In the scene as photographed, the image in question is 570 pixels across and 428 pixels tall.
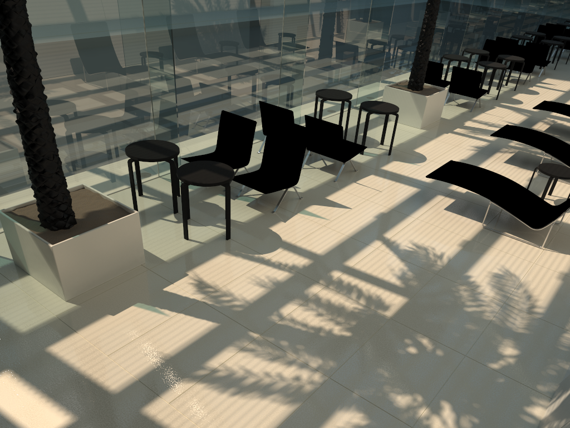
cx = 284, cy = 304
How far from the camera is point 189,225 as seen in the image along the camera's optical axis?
20.7ft

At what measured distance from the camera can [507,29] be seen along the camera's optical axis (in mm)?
15781

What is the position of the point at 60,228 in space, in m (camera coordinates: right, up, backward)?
(-2.22, 0.75, -4.81)

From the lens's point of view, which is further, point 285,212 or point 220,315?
point 285,212

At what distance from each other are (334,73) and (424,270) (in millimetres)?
5900

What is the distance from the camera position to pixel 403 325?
498 centimetres

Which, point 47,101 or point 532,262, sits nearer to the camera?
point 47,101

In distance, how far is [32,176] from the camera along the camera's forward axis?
450cm

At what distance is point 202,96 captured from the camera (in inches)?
291

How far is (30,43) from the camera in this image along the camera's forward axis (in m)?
3.89

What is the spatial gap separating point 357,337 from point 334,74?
714 centimetres

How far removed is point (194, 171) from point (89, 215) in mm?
1356

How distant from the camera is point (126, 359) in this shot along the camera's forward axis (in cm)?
433

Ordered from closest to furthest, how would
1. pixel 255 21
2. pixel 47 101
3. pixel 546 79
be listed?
pixel 47 101, pixel 255 21, pixel 546 79

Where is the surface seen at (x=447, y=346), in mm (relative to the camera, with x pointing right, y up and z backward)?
(1599, -417, -4765)

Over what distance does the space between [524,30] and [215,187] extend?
54.8 feet

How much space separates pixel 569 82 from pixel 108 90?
14460 mm

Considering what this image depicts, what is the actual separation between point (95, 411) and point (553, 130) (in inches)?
438

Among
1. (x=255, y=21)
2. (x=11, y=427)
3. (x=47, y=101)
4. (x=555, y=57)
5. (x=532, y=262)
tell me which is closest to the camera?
(x=11, y=427)

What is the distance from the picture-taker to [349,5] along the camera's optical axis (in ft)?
30.4

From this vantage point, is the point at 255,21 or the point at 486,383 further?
the point at 255,21

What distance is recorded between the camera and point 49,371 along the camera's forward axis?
4156mm

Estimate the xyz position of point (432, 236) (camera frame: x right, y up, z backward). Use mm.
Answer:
(1982, 909, -6508)
